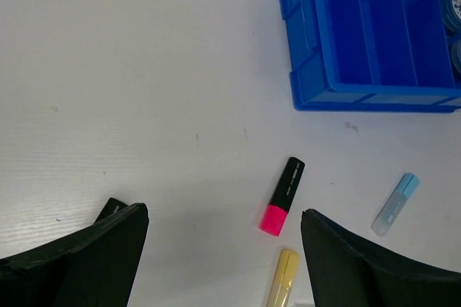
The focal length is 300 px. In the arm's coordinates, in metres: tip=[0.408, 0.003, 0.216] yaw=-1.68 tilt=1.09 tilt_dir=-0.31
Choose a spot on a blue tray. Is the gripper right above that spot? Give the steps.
Blue tray: pixel (395, 54)
Where the gripper would land: (165, 223)
Gap right in the image ~ 0.321 m
Gap up in the image ~ 0.256 m
Image right, in the arm's axes = (cos(yaw), sin(yaw)) = (cos(-1.68), sin(-1.68)) = (-0.109, -0.994)
Image up, in the arm's axes = (-sin(yaw), cos(yaw)) = (0.994, -0.109)
Move = gap right * image right + gap up * image up = 0.321 * (-0.109, -0.994) + 0.256 * (0.994, -0.109) = (0.219, -0.347) m
Target = tip + move = (0.408, 0.003) + (0.219, -0.347) = (0.627, -0.344) m
Distance to move = sqrt(0.219**2 + (-0.347)**2) = 0.410 m
Lined up (within 0.02 m)? 0.410 >= 0.02, so no
